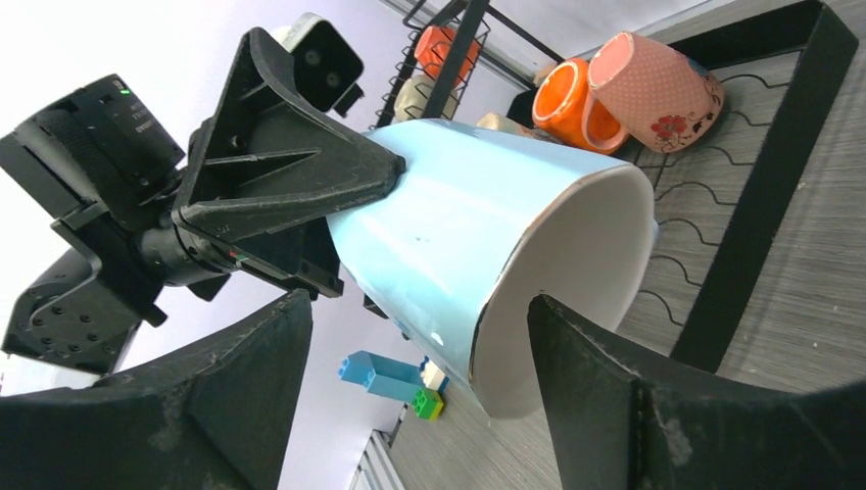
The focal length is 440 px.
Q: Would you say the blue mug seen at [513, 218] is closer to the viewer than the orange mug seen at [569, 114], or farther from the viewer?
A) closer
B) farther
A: A
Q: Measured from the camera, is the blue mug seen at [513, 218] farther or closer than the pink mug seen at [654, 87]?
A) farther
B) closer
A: B
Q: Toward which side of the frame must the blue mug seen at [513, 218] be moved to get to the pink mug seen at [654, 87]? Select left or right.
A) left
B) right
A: B
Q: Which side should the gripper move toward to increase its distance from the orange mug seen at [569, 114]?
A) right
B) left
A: B
